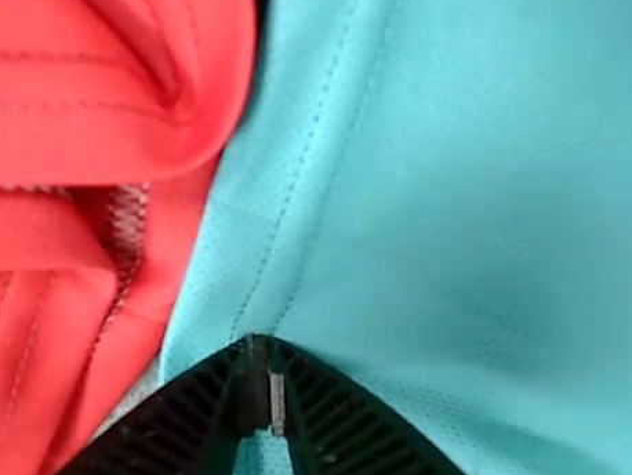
> What distance is there between the surface at (594, 383) and the red shirt at (18, 136) (metres)?
It's about 0.112m.
> What distance is there between the surface at (576, 78) and the surface at (512, 138) (metres)?
It's about 0.013m.
> What distance is there between the surface at (526, 423) and the surface at (491, 176) (metres)?
It's about 0.054m.
